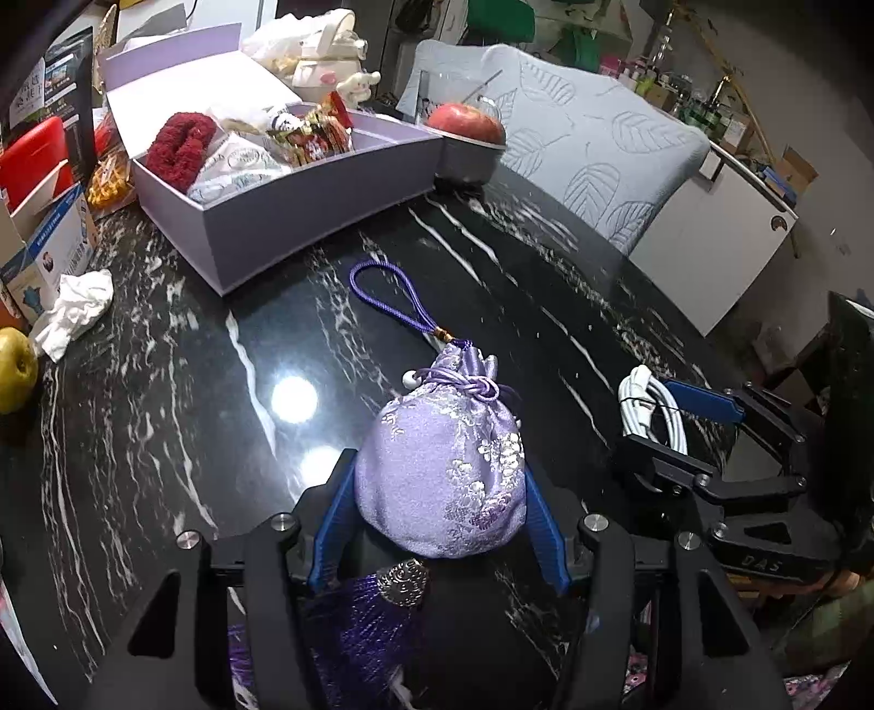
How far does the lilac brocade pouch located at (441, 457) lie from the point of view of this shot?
9.9 cm
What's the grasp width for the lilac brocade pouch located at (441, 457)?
5.4 cm
